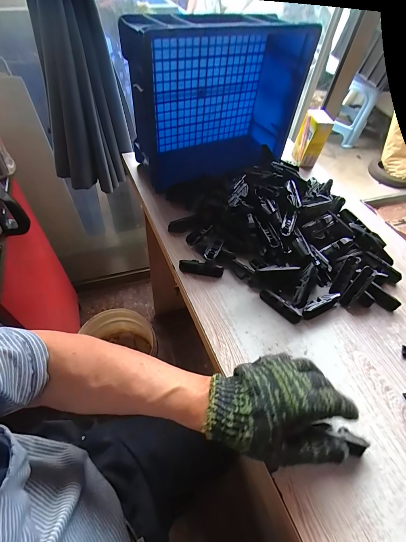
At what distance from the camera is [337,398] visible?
10.98 inches

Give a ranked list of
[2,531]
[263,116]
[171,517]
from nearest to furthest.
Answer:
[2,531] → [171,517] → [263,116]

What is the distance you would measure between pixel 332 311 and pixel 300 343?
0.087 meters

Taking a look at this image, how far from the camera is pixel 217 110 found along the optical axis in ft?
2.141

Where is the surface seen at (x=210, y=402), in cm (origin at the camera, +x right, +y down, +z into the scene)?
(0.8, 14.1, 29.2)

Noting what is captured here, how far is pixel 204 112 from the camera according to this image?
638 mm

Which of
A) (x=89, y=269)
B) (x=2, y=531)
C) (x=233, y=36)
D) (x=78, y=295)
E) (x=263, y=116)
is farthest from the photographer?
(x=89, y=269)

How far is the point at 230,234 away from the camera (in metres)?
0.478

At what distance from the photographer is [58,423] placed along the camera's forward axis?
0.458 m

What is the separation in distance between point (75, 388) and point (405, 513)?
380 mm

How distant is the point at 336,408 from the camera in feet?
0.893

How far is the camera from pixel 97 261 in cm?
144.5

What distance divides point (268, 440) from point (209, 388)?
0.078 metres

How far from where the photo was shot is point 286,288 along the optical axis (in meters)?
0.442

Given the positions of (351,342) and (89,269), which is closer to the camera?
(351,342)

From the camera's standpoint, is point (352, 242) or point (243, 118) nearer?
point (352, 242)

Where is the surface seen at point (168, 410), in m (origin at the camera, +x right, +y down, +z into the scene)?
(-0.038, 0.152, 0.298)

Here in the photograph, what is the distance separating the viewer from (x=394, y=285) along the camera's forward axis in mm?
474

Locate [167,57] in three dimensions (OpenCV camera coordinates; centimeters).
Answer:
(-6.8, -40.8, 51.9)

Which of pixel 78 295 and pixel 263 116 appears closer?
pixel 263 116

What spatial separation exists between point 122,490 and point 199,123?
0.728 metres

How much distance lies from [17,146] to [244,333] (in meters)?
0.938

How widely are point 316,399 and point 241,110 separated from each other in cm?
67.3
